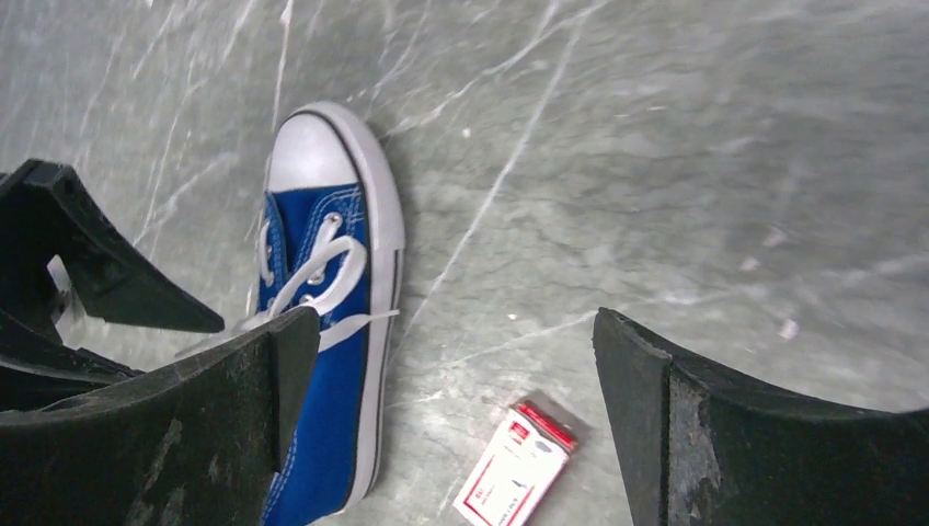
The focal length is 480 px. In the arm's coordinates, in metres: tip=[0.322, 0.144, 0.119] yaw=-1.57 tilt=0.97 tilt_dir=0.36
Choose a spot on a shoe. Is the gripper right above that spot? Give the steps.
Shoe: pixel (330, 238)
Spot straight below the gripper: (561, 298)
Offset right in the picture ≈ -0.119 m
Offset up in the picture ≈ 0.032 m
Picture right, in the arm's axes = (cos(yaw), sin(yaw)) = (cos(-1.57), sin(-1.57)) = (0.001, -1.000)
Picture up, in the arm's axes = (-sin(yaw), cos(yaw)) = (1.000, 0.001)
Move = offset right · picture right + offset up · picture up = -0.119 · (0.001, -1.000) + 0.032 · (1.000, 0.001) = (0.032, 0.119) m
New position = tip + move = (0.322, 0.144) + (0.032, 0.119) = (0.354, 0.263) m
Length of the move = √(0.032² + 0.119²) = 0.123 m
Lined up (within 0.02 m)? 0.123 ≥ 0.02, so no
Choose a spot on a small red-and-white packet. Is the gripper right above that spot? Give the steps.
Small red-and-white packet: pixel (534, 443)
Spot straight below the gripper: (561, 298)
Offset right in the picture ≈ -0.010 m
Offset up in the picture ≈ -0.073 m
Picture right, in the arm's axes = (cos(yaw), sin(yaw)) = (cos(-1.57), sin(-1.57)) = (0.001, -1.000)
Picture up, in the arm's axes = (-sin(yaw), cos(yaw)) = (1.000, 0.001)
Move = offset right · picture right + offset up · picture up = -0.010 · (0.001, -1.000) + (-0.073) · (1.000, 0.001) = (-0.073, 0.010) m
New position = tip + move = (0.322, 0.144) + (-0.073, 0.010) = (0.249, 0.154) m
Length of the move = √((-0.073)² + 0.010²) = 0.074 m
Lined up (within 0.02 m)? 0.074 ≥ 0.02, so no
